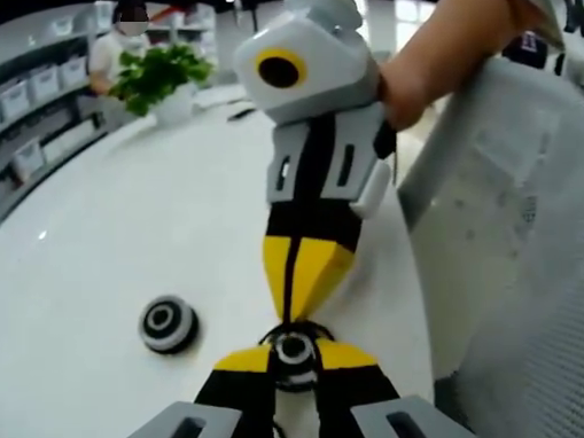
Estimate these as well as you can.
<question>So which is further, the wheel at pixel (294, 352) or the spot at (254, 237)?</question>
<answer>the spot at (254, 237)</answer>
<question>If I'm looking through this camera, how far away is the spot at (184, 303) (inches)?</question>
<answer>roughly 5.8 inches</answer>
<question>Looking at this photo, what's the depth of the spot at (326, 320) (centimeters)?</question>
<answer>roughly 15.0 centimeters</answer>
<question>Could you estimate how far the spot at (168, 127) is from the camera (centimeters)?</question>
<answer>roughly 68.8 centimeters</answer>
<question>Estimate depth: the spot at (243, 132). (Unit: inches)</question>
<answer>roughly 19.3 inches</answer>
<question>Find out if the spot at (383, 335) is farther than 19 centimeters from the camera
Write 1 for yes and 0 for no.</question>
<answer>0</answer>
